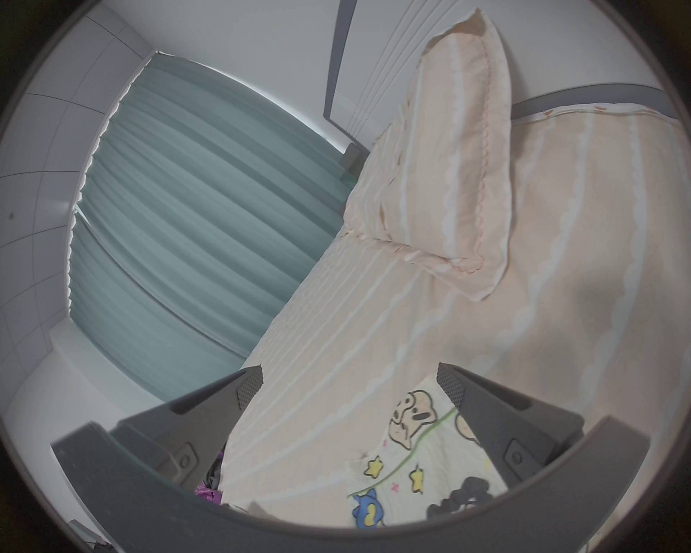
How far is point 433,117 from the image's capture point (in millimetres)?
191

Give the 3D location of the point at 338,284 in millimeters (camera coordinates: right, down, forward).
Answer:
(-19, 20, 510)

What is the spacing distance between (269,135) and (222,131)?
1.141 ft

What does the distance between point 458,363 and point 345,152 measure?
1.24 meters

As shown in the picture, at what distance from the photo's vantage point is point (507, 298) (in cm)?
13.3

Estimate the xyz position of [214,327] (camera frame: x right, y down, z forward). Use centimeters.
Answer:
(-107.2, 41.6, 130.9)

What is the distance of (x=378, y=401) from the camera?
0.18m

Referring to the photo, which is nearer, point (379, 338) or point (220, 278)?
point (379, 338)

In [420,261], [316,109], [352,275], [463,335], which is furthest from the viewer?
[316,109]

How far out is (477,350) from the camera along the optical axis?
0.13 m

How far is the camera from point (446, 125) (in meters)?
0.18

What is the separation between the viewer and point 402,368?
7.23 inches

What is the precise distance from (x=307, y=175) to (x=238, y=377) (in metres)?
1.36

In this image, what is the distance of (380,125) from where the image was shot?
0.58 m

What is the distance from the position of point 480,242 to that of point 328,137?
4.241 feet

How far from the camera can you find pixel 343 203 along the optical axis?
130.7cm

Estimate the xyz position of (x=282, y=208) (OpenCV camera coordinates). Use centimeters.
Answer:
(-42.7, -46.4, 119.0)

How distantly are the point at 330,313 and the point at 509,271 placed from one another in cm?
36.0

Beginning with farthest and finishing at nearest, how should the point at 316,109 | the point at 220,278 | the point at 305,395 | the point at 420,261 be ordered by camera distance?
the point at 220,278
the point at 316,109
the point at 305,395
the point at 420,261

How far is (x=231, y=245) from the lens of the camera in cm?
117.6

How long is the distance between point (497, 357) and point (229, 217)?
143.9 cm

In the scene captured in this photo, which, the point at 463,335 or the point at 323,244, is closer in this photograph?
the point at 463,335

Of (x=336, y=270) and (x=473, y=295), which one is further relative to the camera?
(x=336, y=270)
